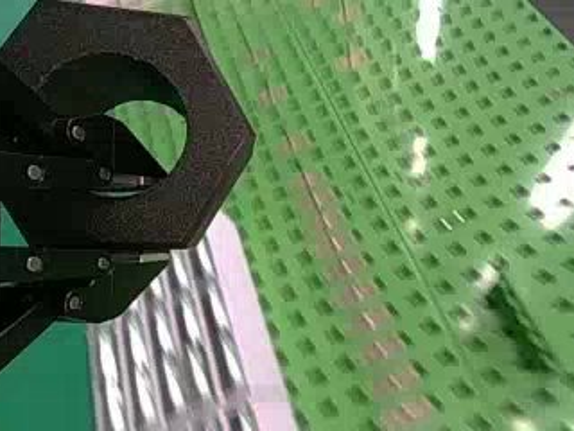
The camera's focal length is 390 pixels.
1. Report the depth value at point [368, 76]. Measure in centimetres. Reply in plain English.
Measured from the camera, point [368, 76] is 84.2 cm away.
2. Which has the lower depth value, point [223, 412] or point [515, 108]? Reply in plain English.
Weighing point [223, 412] against point [515, 108] for camera distance, the nearer is point [223, 412].
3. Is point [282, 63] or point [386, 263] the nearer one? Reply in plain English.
Of point [282, 63] and point [386, 263], the one in front from the camera's view is point [386, 263].
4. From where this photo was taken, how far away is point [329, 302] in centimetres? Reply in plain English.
The z-distance from the camera to point [329, 302] is 65.7 cm.
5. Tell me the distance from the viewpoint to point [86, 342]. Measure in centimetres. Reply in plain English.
The estimated depth of point [86, 342] from the camera is 58.7 cm.
